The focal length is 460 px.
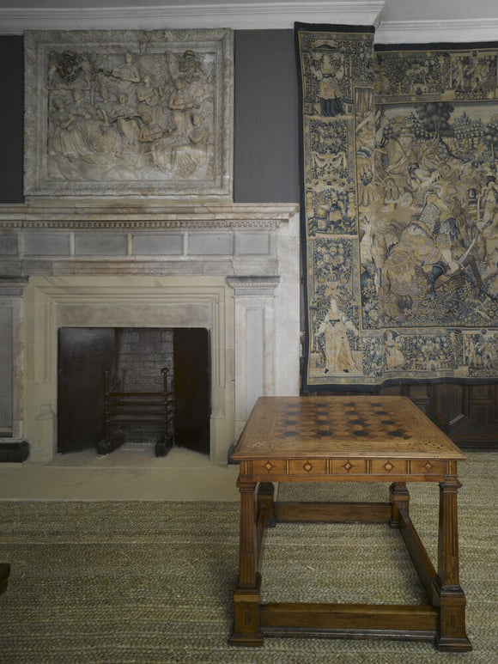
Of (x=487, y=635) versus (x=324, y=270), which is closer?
(x=487, y=635)

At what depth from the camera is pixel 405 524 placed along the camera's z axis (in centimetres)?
251

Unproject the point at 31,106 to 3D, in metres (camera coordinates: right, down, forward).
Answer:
(-1.87, -1.93, 3.98)

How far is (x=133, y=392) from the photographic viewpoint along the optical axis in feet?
14.1

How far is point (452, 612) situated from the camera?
1.75 metres

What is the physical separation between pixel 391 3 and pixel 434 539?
4219 millimetres

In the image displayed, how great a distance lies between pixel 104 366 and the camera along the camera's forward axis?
4.51 m

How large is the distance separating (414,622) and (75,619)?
4.47ft

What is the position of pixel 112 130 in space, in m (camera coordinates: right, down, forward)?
(-1.18, -1.74, 4.02)

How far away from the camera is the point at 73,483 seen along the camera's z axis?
11.6ft

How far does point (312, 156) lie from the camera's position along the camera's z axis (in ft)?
13.1

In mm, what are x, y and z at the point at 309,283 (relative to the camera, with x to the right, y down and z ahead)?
(523, -422, 4000)

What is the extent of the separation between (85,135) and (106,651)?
3800 mm

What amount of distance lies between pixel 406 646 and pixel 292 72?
412cm

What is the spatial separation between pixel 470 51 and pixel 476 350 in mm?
2738

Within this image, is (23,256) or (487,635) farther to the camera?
(23,256)

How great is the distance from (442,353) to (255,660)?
325cm

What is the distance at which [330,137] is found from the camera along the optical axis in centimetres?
399

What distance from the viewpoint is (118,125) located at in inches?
158

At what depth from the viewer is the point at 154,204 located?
12.8 ft
